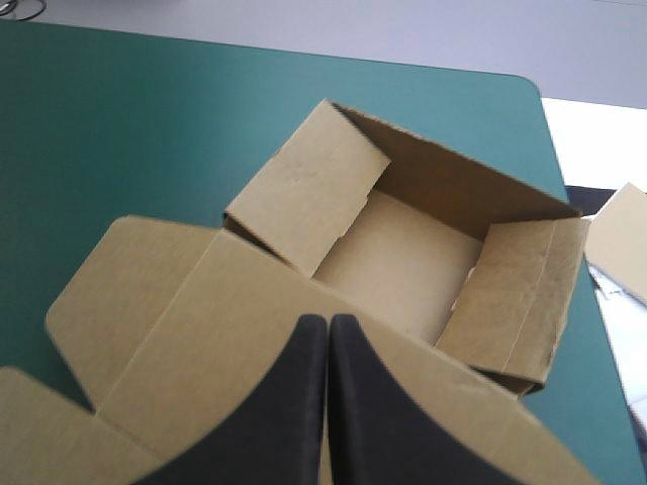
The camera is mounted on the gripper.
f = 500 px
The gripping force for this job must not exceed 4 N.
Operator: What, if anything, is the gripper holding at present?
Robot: Nothing visible.
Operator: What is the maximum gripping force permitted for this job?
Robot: The maximum permitted gripping force is 4 N.
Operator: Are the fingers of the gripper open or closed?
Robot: Closed.
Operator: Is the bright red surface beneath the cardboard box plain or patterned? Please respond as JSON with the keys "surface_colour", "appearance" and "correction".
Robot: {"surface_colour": "dark green", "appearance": "plain", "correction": "The surface beneath the box is dark green, not bright red."}
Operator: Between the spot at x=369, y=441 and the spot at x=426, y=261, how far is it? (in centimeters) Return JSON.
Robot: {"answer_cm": 48}
